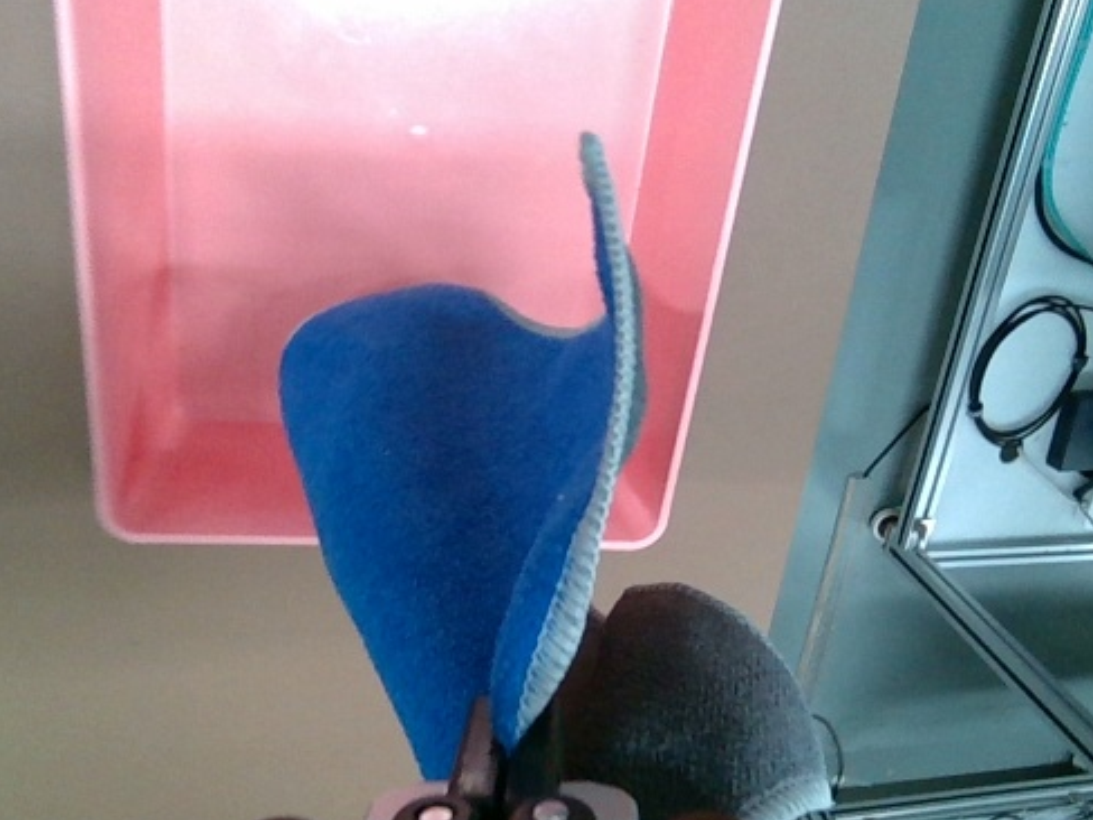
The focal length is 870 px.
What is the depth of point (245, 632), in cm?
49.7
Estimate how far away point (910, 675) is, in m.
1.69
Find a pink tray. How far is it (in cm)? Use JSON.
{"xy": [332, 90], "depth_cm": 38.1}
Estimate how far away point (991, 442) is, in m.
1.38
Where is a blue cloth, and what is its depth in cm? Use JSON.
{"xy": [462, 433], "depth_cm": 20.2}
